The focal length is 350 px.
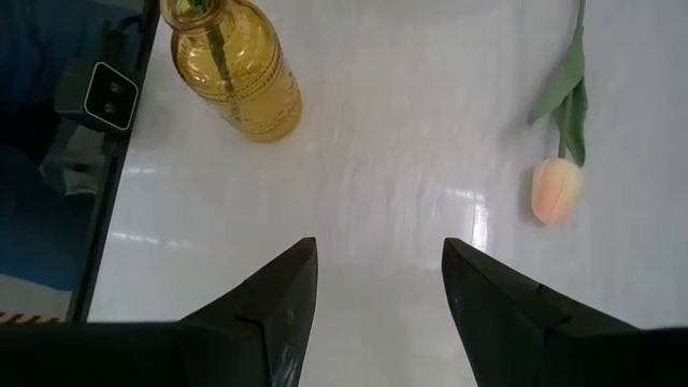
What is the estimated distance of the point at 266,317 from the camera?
60mm

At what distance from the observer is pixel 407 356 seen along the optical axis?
25.2 centimetres

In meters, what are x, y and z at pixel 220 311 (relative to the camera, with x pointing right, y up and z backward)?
(-0.023, -0.021, -0.062)

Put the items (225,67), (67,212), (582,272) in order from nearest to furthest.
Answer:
(225,67), (582,272), (67,212)

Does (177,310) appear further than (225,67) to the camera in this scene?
Yes

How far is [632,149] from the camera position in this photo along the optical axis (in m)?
0.265

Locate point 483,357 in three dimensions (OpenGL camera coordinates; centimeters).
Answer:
(3.1, -3.7, -8.0)

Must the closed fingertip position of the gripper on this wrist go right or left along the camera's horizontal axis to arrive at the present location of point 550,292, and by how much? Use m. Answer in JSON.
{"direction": "right", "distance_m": 0.031}

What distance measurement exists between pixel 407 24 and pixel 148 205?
26.6 cm

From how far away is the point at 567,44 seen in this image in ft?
0.928

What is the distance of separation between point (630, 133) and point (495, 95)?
0.348 feet

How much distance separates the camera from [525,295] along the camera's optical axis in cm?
6.9

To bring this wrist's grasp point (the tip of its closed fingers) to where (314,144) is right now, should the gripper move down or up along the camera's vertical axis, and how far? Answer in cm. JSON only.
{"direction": "up", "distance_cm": 6.0}

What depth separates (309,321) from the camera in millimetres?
92

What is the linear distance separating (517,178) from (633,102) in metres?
0.111

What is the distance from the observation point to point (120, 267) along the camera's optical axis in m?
0.277

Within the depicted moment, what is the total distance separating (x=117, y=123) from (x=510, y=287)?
1.030 ft

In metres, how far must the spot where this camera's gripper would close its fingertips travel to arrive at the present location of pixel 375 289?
0.161

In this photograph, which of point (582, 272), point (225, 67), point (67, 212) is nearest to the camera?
point (225, 67)

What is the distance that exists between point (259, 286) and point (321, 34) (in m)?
0.279

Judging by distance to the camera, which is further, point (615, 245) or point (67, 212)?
point (67, 212)

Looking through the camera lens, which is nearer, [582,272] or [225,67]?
[225,67]

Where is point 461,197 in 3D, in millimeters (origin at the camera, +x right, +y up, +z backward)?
(88, -1, -269)

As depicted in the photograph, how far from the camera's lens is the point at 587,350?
0.049m

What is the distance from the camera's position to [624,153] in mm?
265

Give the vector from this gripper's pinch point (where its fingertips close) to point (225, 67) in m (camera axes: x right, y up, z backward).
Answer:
(-0.079, 0.090, -0.084)

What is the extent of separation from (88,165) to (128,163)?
0.127 ft
